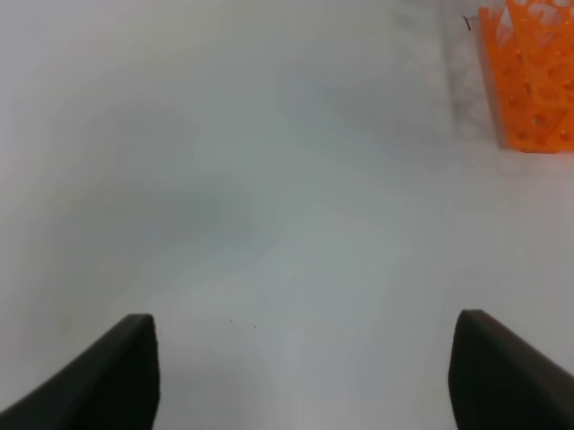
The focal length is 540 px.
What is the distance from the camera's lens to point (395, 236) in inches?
15.84

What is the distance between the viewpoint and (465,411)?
11.6 centimetres

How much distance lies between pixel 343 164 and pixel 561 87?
17.7 cm

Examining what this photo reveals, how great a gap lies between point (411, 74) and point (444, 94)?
0.034m

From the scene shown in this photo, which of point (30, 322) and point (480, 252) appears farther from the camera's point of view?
point (480, 252)

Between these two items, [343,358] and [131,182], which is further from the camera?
[131,182]

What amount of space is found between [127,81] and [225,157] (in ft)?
0.356

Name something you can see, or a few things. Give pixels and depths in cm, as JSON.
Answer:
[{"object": "rack", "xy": [530, 81], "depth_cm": 42.6}]

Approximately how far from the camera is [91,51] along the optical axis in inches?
18.19

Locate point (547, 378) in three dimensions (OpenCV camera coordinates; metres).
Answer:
(0.042, 0.027, 0.091)

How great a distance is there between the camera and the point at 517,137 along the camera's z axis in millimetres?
448

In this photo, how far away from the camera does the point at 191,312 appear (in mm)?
358

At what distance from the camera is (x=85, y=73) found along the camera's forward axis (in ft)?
1.474

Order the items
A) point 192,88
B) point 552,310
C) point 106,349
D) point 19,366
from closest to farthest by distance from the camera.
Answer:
1. point 106,349
2. point 19,366
3. point 552,310
4. point 192,88

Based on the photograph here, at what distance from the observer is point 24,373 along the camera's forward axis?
0.330 meters

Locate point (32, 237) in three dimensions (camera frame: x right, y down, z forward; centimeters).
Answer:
(-17.6, 1.3, 37.3)

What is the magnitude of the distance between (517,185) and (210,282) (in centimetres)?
25.2

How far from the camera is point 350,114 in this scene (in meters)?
0.457
